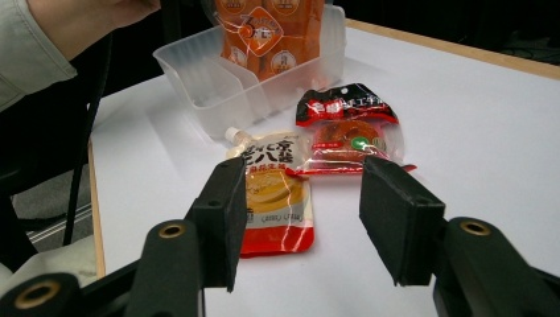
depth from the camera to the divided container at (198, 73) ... 43 centimetres
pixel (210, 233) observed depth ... 7 centimetres
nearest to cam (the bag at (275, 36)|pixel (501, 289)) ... Pixel (501, 289)
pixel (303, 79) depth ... 37 centimetres
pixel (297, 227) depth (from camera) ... 23 centimetres
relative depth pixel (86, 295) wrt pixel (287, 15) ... -31 centimetres
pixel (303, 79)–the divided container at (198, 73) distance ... 16 centimetres
